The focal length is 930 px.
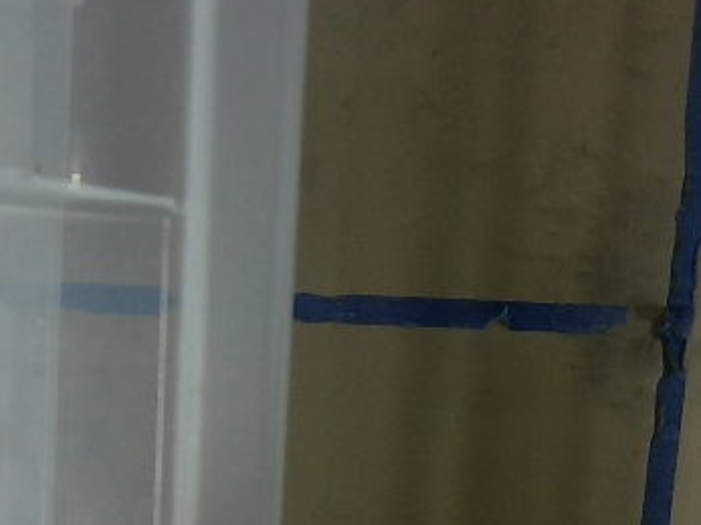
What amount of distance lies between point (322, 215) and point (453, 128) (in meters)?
0.05

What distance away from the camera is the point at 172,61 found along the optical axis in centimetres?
30.3

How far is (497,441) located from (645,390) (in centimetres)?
5.3

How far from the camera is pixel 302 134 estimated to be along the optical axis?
30.8cm

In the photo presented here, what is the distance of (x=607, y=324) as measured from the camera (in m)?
0.31

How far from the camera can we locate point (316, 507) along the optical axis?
1.052 ft

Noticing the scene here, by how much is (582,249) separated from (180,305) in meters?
0.14

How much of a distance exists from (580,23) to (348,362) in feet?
0.44

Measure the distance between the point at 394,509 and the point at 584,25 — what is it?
0.17 meters

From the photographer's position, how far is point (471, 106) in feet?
1.01

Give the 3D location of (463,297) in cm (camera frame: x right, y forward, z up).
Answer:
(3.8, 31.3, -1.2)

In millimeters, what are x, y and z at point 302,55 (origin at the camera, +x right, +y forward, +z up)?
(-15, 306, 66)

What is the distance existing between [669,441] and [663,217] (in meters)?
0.08

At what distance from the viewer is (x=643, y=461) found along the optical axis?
0.32 m

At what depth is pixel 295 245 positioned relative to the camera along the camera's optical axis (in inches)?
12.27

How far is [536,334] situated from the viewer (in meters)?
0.31

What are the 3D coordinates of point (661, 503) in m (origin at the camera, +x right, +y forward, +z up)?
(0.109, 0.319, -0.085)

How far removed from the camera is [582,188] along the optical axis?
0.31 m
